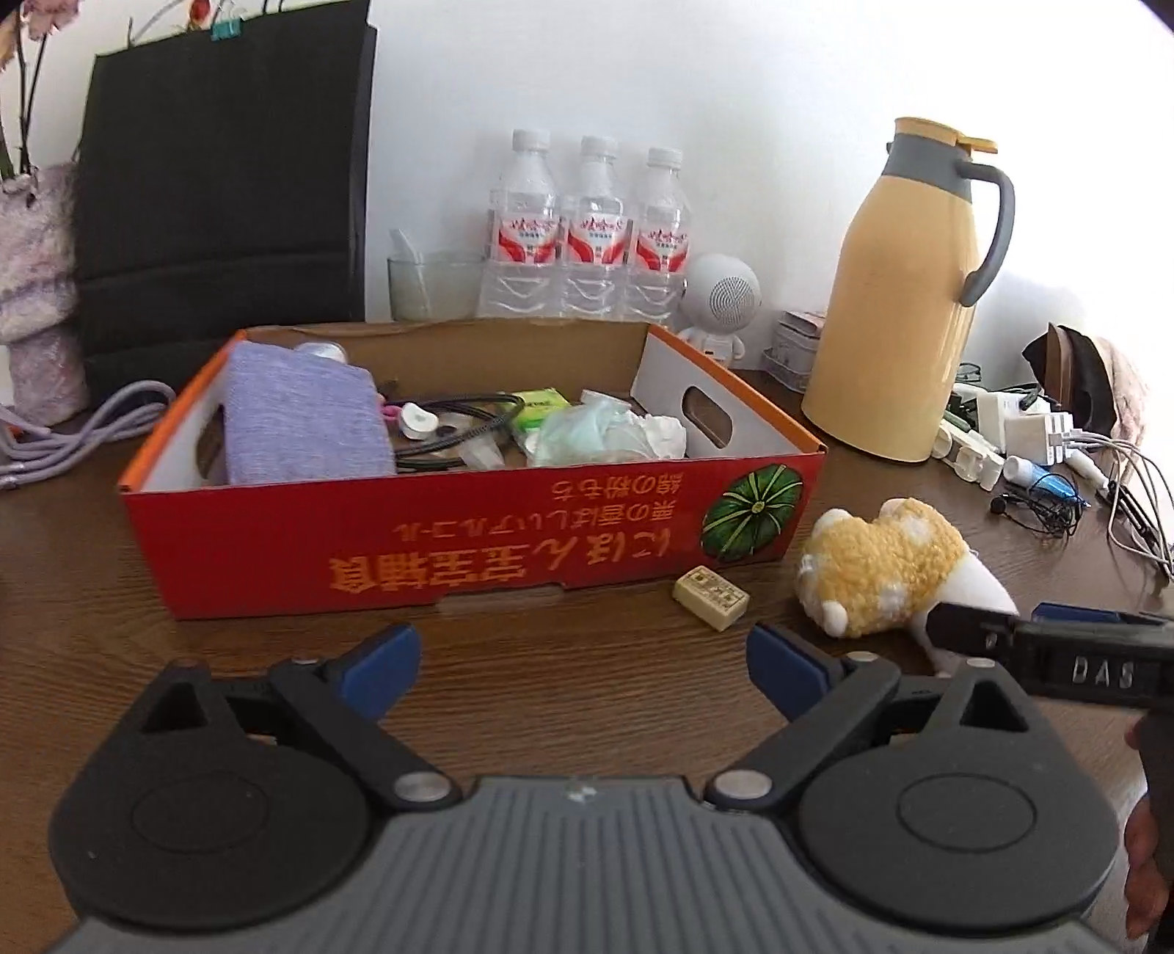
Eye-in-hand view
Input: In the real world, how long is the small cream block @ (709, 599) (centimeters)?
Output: 3.5 cm
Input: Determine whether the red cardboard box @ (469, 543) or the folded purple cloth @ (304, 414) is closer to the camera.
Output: The red cardboard box
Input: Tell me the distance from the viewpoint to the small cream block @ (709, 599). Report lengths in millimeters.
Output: 250 mm
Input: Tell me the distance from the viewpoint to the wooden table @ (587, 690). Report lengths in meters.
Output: 0.210 m
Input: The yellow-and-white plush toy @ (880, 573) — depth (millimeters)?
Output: 222 mm
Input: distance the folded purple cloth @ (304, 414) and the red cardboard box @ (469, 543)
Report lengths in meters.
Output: 0.132 m
